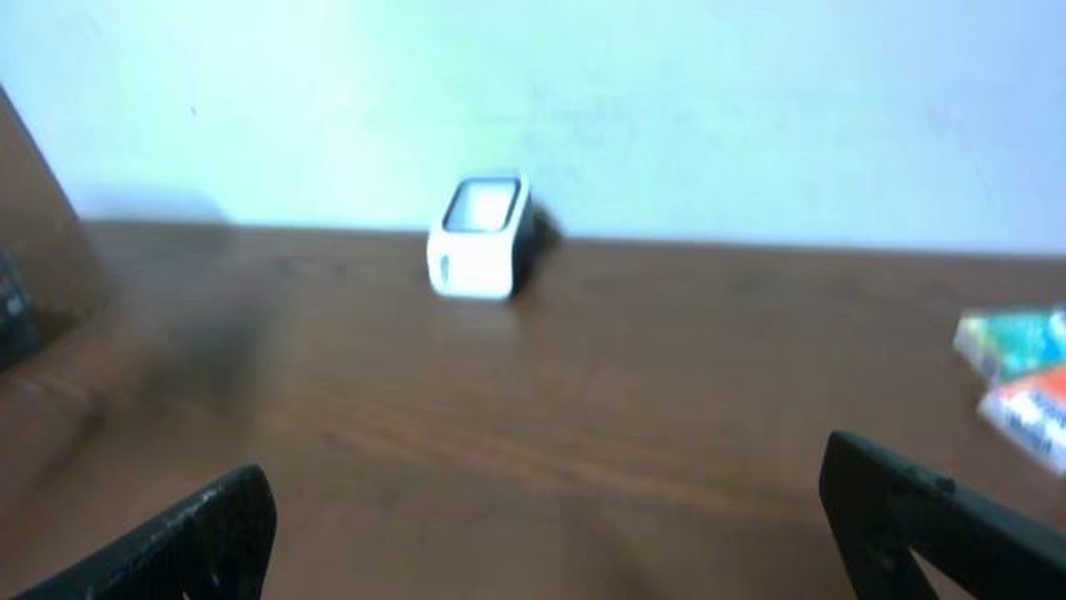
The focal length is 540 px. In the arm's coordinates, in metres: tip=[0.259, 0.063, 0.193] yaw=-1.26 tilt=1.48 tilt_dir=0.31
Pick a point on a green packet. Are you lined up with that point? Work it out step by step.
Green packet: at (1011, 342)
Where the gripper would land if it went straight down: below the picture
Offset right in the picture ~ 0.320 m
Offset up in the picture ~ 0.242 m
Picture right, in the arm's axes = (cos(yaw), sin(yaw)) = (cos(-1.26), sin(-1.26)) = (0.306, -0.952)
Picture up, in the arm's axes = (-sin(yaw), cos(yaw)) = (0.952, 0.306)
Move = offset right * picture right + offset up * picture up = 0.320 * (0.306, -0.952) + 0.242 * (0.952, 0.306) = (0.328, -0.231) m
Goal = tip + move = (0.259, 0.063) + (0.328, -0.231) = (0.587, -0.168) m
Length of the move = sqrt(0.328**2 + (-0.231)**2) = 0.401 m
Lined up (within 0.02 m)? 0.401 >= 0.02, so no
